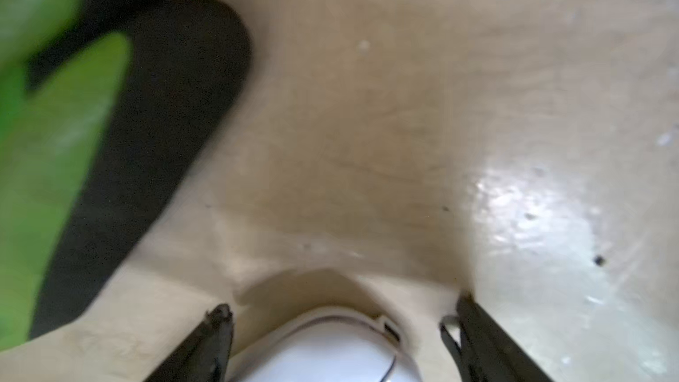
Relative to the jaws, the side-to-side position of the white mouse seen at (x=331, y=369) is 0.5 cm to the left.
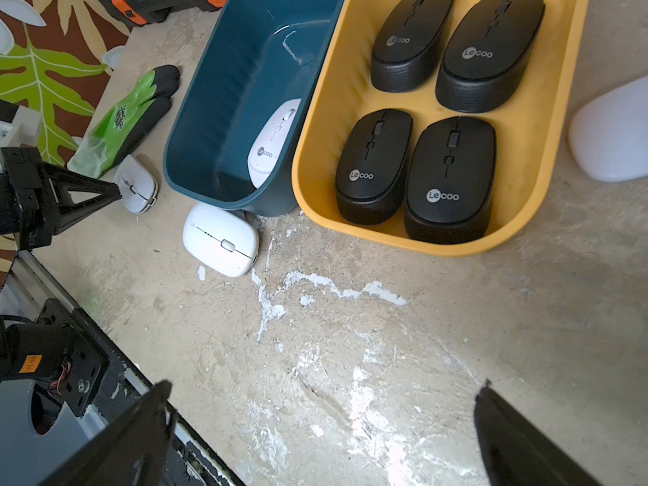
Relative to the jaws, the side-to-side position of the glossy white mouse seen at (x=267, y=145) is 5.0 cm to the left.
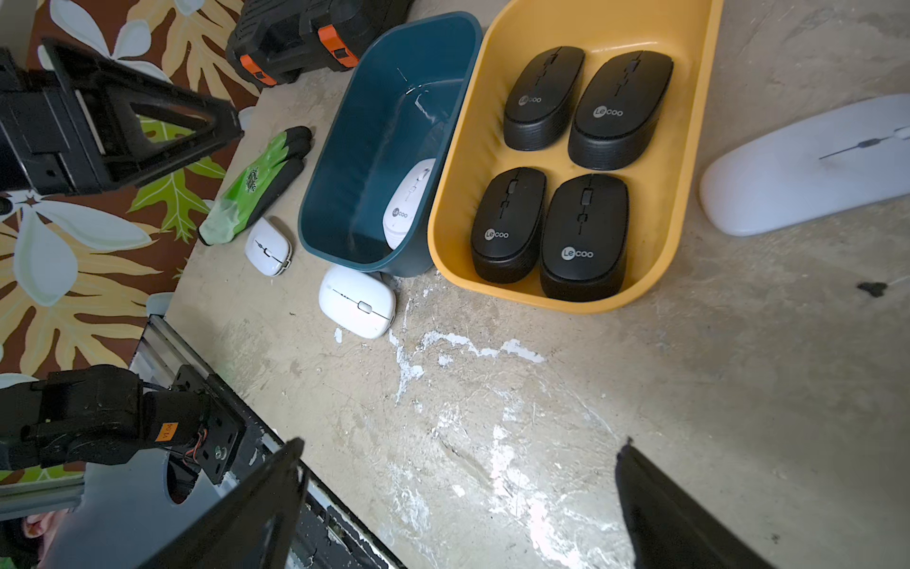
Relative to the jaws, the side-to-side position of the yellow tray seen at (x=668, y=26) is 16.3 cm to the right.
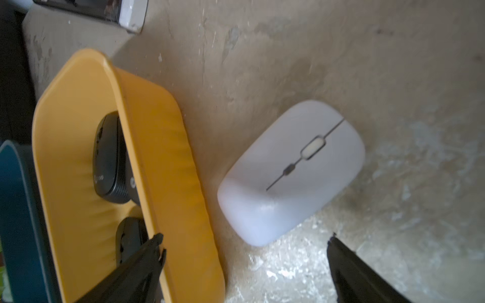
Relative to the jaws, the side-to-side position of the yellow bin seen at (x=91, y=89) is 14.2 cm to the left.
